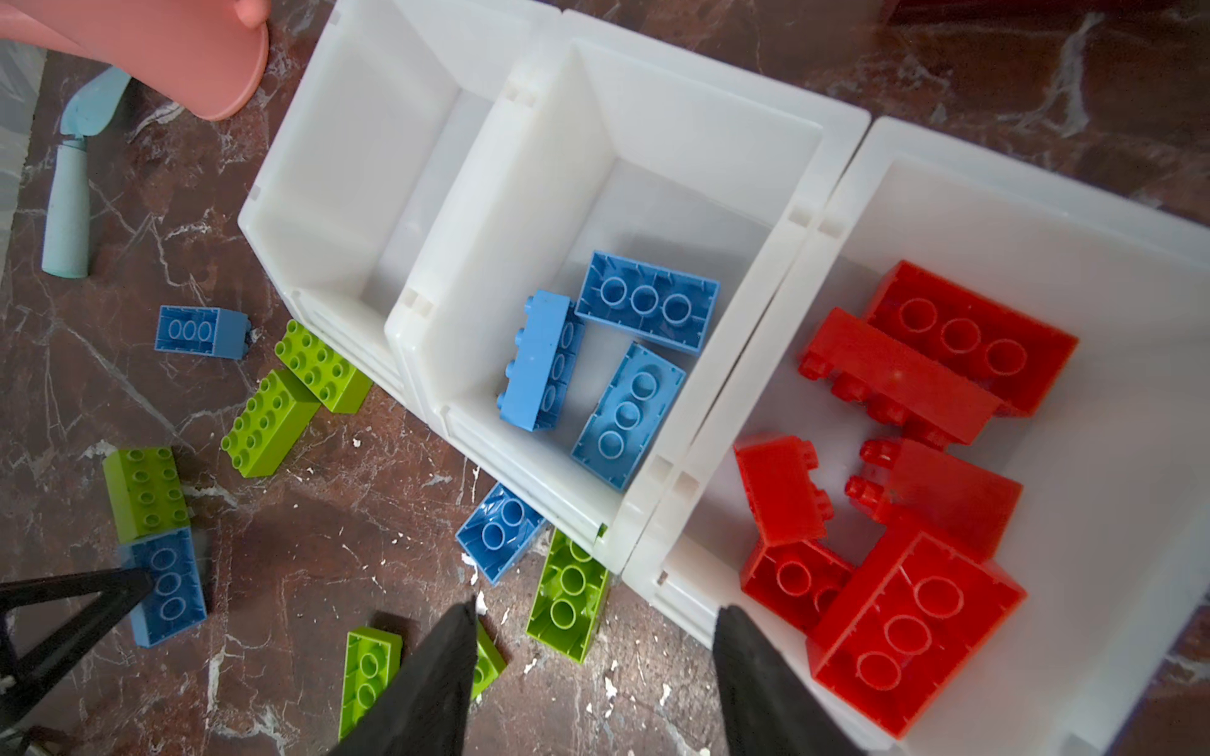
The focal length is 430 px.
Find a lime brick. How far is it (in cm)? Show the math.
Position in the image: (140, 470)
Edges: (133, 449), (155, 534)
Size in pixels = √((155 − 133)² + (534 − 449)²) = 88 px
Real size ≈ 6.2 cm
Distance from the camera = focal length × real size / size in pixels = 430 × 6.2 / 88 = 30.3 cm
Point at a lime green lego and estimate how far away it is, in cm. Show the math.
Position in the image: (321, 368)
Edges: (281, 340), (362, 403)
Size in pixels = √((362 − 281)² + (403 − 340)²) = 103 px
Real size ≈ 6.6 cm
Distance from the camera = focal length × real size / size in pixels = 430 × 6.6 / 103 = 27.6 cm
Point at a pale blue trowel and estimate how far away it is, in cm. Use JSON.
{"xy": [90, 108], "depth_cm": 36.1}
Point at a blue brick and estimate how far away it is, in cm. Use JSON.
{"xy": [649, 300], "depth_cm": 21.0}
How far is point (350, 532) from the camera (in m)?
0.276
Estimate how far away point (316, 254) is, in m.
0.247
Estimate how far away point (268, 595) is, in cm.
29.2
